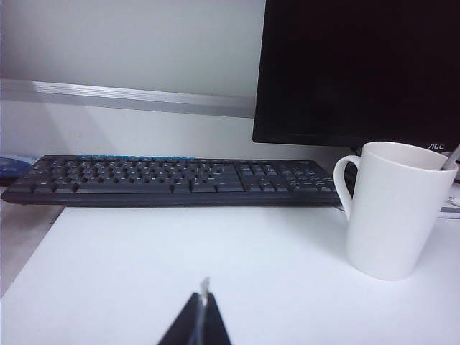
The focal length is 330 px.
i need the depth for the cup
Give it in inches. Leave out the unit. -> 11.9
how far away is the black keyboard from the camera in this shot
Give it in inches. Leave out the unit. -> 17.5
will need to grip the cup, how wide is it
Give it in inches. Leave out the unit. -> 4.1
